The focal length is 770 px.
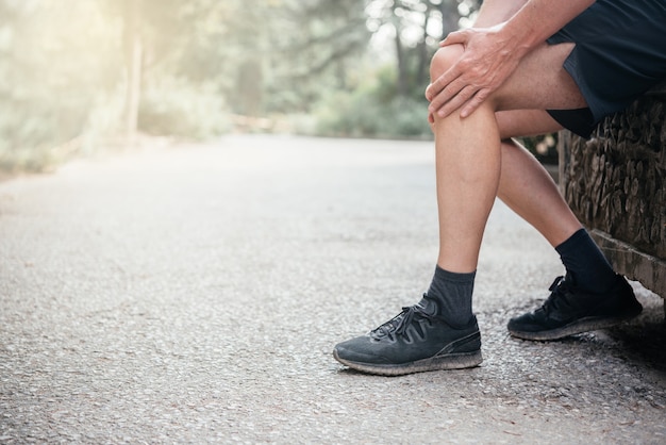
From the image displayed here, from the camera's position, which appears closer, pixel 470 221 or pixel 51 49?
pixel 470 221

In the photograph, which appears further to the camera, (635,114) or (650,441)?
(635,114)

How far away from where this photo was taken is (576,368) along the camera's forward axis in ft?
6.73

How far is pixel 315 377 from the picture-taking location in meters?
2.00

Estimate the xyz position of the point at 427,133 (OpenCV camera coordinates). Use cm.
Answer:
(272, -257, 2230)

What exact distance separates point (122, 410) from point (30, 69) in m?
7.35

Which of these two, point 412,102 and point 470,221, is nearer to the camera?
point 470,221

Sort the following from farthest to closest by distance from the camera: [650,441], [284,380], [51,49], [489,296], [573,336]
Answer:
[51,49]
[489,296]
[573,336]
[284,380]
[650,441]

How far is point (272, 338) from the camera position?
2.39m

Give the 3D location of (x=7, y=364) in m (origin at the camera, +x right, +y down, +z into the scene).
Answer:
(-0.88, 0.39, 2.09)

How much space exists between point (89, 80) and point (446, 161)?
868cm

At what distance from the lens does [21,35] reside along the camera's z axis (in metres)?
8.09

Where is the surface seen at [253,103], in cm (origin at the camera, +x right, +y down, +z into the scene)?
(-418, -626, 4069)

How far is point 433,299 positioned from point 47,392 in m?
1.00

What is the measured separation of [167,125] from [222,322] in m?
13.2

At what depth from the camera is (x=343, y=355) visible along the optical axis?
2.04 meters

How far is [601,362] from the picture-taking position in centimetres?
210

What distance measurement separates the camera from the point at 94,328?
8.20 ft

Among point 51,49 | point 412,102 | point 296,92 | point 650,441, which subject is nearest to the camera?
point 650,441

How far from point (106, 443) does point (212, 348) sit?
719 mm

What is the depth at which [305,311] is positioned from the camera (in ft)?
9.07

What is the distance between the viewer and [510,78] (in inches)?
76.5

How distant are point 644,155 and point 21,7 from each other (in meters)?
7.52
